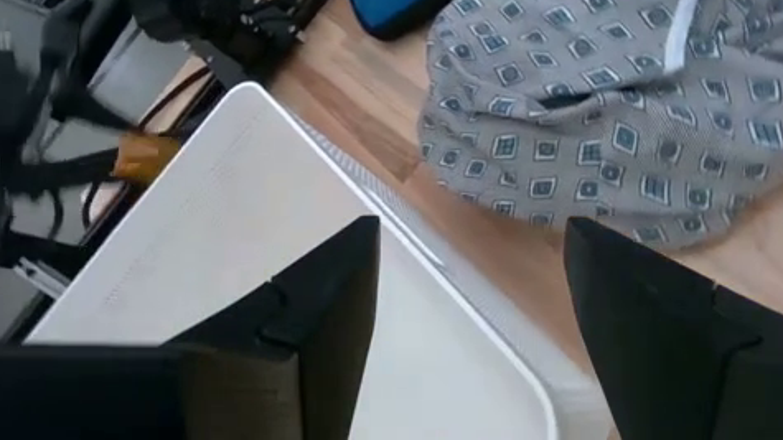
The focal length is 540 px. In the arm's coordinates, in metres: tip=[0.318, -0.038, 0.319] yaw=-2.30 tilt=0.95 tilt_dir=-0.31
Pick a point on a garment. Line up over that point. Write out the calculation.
Garment: pixel (670, 63)
Going straight down, the gripper lands at: (677, 369)
Error right in the image ≈ 0.042 m
Error up in the image ≈ 0.173 m
Image right, in the arm's axes = (cos(yaw), sin(yaw)) = (cos(-2.30), sin(-2.30)) = (-0.666, -0.746)
Image up, in the arm's axes = (-sin(yaw), cos(yaw)) = (0.746, -0.666)
Move = error right * image right + error up * image up = 0.042 * (-0.666, -0.746) + 0.173 * (0.746, -0.666) = (0.101, -0.147) m
New position = tip + move = (0.318, -0.038) + (0.101, -0.147) = (0.419, -0.185) m
Distance to move = sqrt(0.101^2 + (-0.147)^2) = 0.178 m
Lined up before the move (within 0.02 m)? 0.178 >= 0.02, so no
